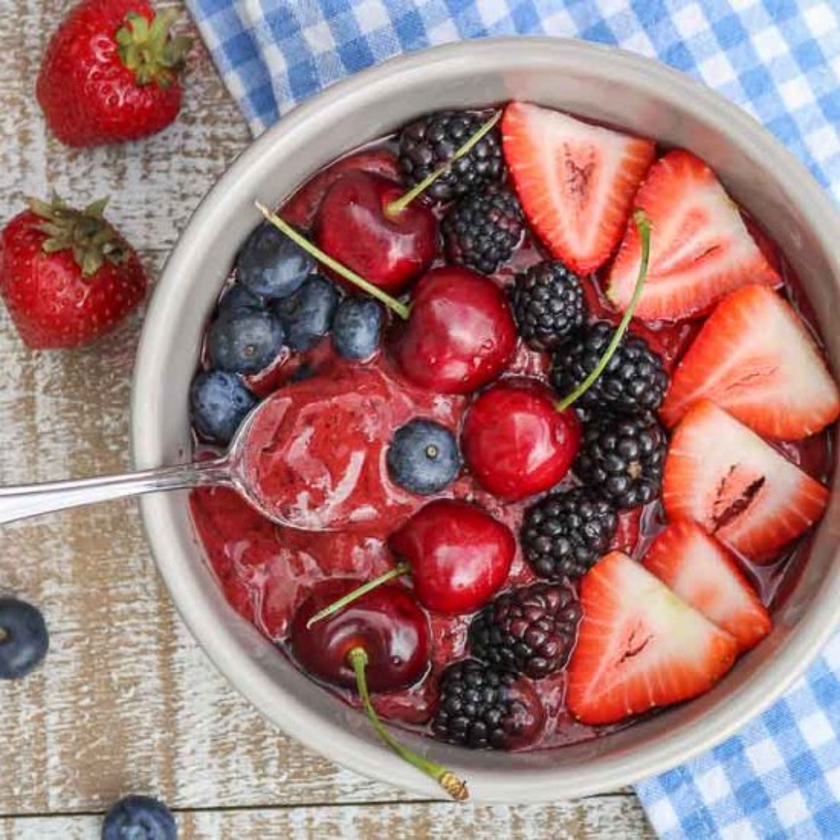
**Please work out how wide the strawberry at <686, 245> is. Answer in cm. Leave out the unit.**
3.2

**How far from the camera would you say the blackberry at <619, 376> is? Answer in cm. Leave out the unit.**
41.3

**wondering how long the blackberry at <619, 376> is
Answer in cm. Leave out the unit.**
2.2

**How wide does the hand have to open to take the blueberry at <423, 457>? Answer in cm. Leave out the unit.**
1.4

**Along its longest axis, how long is the cherry stem at <626, 316>? Answer in cm. Leave out the unit.**
3.9

